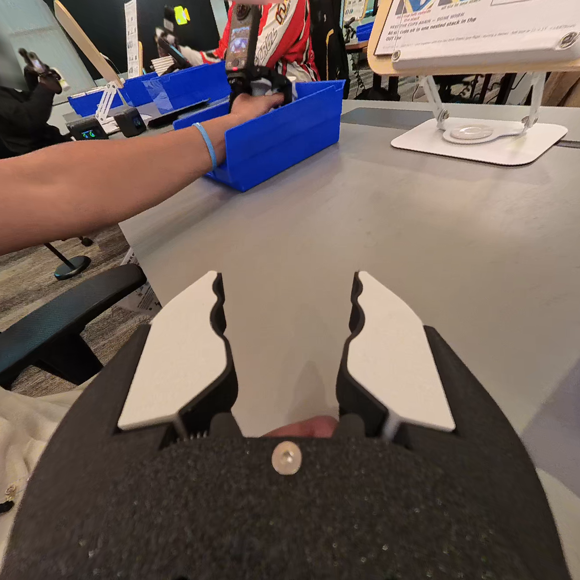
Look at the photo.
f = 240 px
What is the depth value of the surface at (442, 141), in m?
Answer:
0.436 m or so.
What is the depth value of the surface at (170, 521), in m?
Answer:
0.041 m or so.
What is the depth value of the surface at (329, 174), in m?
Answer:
0.435 m or so.
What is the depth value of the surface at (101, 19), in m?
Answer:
2.570 m or so.
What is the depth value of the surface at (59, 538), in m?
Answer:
0.042 m or so.
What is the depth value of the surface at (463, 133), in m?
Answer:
0.420 m or so.
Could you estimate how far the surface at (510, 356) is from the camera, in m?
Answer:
Approximately 0.177 m.
